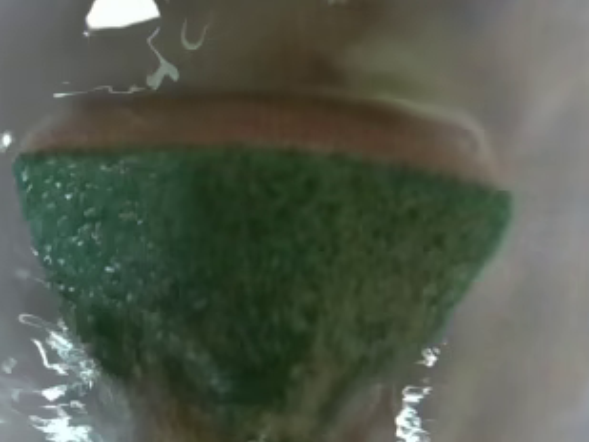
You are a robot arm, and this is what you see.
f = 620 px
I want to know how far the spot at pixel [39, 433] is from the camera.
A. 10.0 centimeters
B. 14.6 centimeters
A.
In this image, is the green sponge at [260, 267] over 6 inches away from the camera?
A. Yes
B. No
B.
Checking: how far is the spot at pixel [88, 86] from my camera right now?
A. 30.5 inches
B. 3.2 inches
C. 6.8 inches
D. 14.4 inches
B.
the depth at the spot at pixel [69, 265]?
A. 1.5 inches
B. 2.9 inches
B.
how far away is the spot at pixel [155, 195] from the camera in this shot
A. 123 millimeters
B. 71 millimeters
B.
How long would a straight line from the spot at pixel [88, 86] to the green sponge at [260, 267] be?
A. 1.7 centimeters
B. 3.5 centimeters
B.
